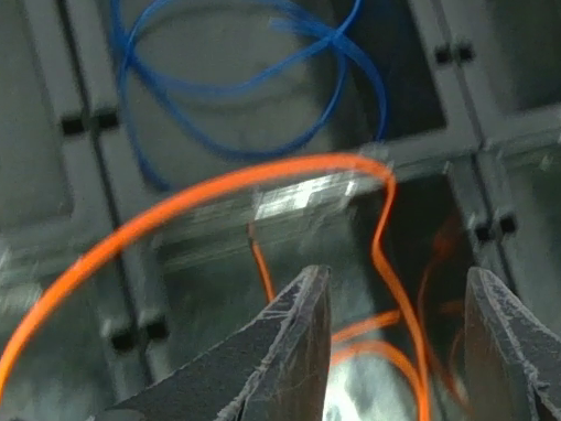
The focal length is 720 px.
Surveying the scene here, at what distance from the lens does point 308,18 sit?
324mm

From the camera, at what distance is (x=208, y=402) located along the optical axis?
0.270ft

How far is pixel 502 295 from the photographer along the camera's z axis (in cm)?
12.1

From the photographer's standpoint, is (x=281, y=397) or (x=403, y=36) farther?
(x=403, y=36)

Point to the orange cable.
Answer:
(184,201)

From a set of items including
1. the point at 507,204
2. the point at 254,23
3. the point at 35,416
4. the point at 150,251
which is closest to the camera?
the point at 150,251

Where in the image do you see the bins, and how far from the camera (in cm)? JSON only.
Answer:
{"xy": [464, 60], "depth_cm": 24.9}

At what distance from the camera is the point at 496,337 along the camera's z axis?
0.101 metres

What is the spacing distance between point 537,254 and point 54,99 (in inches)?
8.67

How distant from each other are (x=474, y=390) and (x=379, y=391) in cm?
19.1

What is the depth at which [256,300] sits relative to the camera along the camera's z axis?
302 mm

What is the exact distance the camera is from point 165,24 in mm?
313

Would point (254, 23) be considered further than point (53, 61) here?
Yes

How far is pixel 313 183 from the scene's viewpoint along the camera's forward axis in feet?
0.745

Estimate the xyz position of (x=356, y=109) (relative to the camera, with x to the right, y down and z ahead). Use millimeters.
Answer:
(35, -45, 318)

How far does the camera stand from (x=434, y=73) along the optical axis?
0.242 m

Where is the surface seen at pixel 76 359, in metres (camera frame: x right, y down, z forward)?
(-0.075, 0.056, 0.288)

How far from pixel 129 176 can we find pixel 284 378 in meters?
0.140

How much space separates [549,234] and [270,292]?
0.136m

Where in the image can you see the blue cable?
(233,44)
